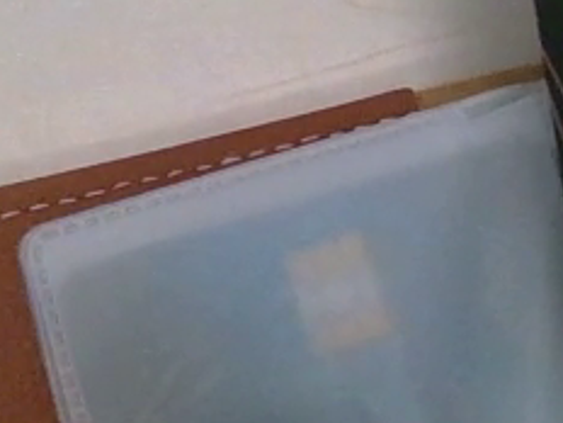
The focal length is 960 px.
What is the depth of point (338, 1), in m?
0.109
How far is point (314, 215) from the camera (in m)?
0.101
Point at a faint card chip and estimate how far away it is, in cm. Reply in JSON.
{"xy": [336, 290], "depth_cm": 10.0}
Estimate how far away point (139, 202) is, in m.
0.100
